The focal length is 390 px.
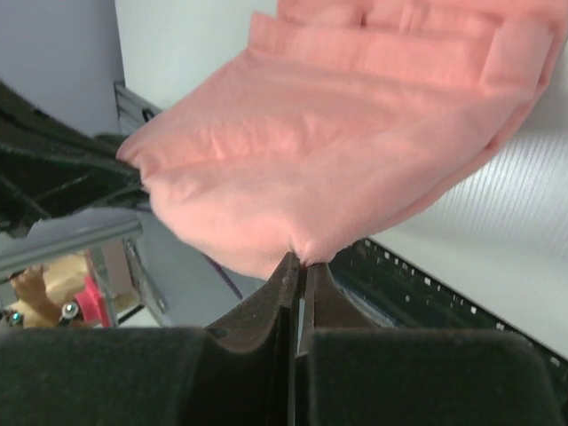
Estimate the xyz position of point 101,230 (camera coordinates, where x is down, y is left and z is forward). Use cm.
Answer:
(3.4, 35.6, 79.2)

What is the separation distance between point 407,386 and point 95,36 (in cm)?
80.9

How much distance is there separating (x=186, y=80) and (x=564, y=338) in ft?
1.64

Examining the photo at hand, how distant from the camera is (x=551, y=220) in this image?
21.5 cm

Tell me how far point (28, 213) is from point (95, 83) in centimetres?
51.8

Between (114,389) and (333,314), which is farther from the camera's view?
(333,314)

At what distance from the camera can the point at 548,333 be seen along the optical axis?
23.5 cm

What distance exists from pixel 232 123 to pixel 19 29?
1.875 feet

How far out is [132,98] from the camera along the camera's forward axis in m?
0.69

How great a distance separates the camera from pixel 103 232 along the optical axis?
79.3cm

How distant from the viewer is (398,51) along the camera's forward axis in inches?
9.65

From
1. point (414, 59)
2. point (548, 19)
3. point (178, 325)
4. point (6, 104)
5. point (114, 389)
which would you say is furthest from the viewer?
point (178, 325)

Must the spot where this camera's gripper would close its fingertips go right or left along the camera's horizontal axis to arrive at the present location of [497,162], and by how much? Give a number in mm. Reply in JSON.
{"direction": "right", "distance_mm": 126}

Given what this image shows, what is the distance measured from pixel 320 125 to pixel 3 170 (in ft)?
0.68

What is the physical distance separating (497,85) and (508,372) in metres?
0.21

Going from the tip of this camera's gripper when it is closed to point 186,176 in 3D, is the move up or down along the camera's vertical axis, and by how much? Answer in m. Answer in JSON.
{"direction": "up", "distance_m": 0.041}

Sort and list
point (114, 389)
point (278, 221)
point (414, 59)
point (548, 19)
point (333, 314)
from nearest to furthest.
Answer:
point (114, 389) → point (333, 314) → point (278, 221) → point (548, 19) → point (414, 59)

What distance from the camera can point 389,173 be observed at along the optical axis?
0.16 metres

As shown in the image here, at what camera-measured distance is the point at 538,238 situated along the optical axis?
22.3 centimetres

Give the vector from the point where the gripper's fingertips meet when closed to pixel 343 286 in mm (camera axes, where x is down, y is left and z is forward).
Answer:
(56, -52, 235)

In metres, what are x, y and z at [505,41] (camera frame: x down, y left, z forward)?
(-0.092, -0.118, 0.193)

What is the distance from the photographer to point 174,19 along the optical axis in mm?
507

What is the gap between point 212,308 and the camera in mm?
679

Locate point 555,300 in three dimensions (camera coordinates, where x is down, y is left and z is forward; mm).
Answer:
(55, -171, 226)

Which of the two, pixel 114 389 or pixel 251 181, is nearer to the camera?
pixel 114 389

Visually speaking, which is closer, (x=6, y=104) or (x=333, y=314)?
(x=333, y=314)

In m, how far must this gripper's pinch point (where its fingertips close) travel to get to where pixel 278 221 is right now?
0.02
